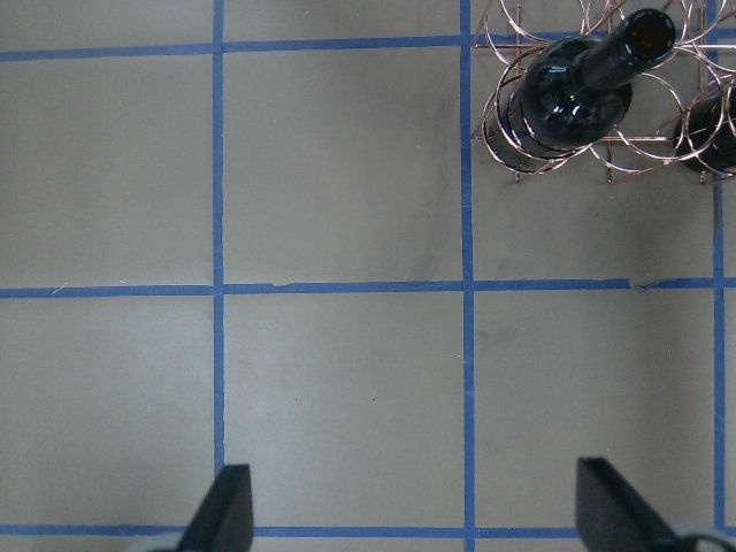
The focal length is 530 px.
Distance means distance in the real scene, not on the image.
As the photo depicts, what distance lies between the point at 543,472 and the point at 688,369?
170 mm

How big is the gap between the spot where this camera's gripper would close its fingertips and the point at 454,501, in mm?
399

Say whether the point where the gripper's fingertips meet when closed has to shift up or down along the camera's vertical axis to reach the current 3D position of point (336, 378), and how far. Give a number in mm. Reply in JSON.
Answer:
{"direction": "down", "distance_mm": 44}

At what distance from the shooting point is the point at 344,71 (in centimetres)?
52.1

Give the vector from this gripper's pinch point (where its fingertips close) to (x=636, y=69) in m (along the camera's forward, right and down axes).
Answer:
(0.110, 0.122, -0.163)

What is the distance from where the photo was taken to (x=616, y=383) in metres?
0.511

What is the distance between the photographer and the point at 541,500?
0.514 meters

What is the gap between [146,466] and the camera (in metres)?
0.529

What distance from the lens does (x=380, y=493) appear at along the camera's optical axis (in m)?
0.520

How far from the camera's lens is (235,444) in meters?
0.525

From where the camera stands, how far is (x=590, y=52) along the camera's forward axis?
1.002 feet

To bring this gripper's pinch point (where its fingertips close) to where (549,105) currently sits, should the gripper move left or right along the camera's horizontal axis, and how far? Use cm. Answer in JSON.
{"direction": "right", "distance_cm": 10.3}

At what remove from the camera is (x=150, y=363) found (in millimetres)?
529

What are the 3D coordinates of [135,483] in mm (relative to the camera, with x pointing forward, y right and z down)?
(529, -239, 211)

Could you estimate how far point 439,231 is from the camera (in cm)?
51.8

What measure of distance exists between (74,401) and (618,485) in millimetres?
547

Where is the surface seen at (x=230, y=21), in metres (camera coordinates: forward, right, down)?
(0.525, -0.143, -0.249)

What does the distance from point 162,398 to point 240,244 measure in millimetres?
172

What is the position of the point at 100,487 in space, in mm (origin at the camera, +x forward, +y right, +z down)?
(530, -275, 215)

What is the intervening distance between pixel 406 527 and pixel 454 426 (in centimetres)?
11.0

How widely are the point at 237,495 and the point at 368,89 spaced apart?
456mm

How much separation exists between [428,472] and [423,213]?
0.252 meters
